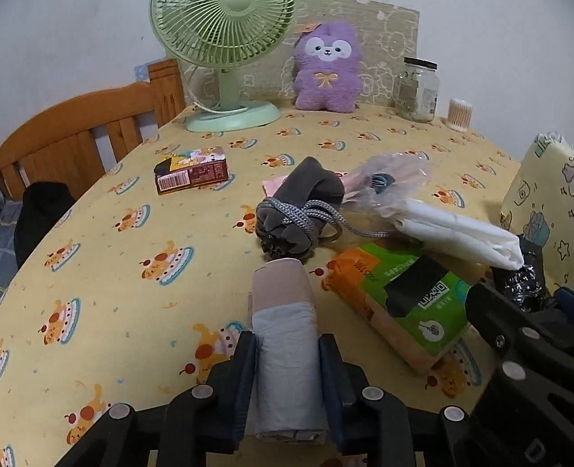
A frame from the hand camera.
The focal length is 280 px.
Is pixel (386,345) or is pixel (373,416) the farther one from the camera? Pixel (386,345) sits farther back.
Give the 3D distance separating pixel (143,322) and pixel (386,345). It comes to 135 millimetres.
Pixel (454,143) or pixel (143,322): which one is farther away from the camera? Pixel (454,143) sits farther back.
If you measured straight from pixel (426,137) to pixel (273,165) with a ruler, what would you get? 302 millimetres or so.
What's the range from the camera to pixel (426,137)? It's about 422 millimetres away.
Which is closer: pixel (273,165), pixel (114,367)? Pixel (114,367) is in front.
